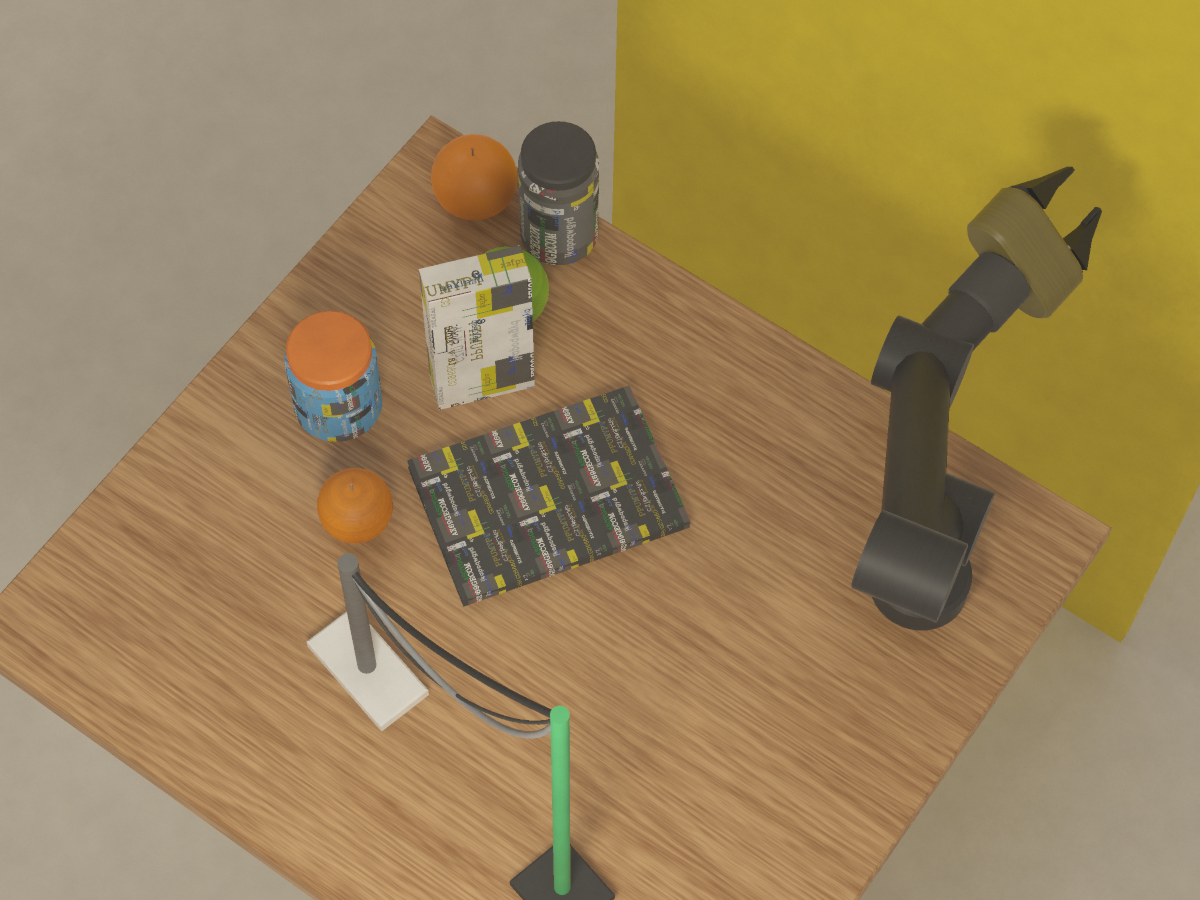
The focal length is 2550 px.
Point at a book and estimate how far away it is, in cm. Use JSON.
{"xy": [547, 495], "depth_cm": 229.6}
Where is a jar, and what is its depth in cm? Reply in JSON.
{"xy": [333, 376], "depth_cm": 224.1}
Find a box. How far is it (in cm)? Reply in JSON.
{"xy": [478, 326], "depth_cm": 223.7}
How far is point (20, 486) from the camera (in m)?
3.31
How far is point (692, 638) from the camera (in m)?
2.25
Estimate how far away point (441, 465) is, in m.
2.31
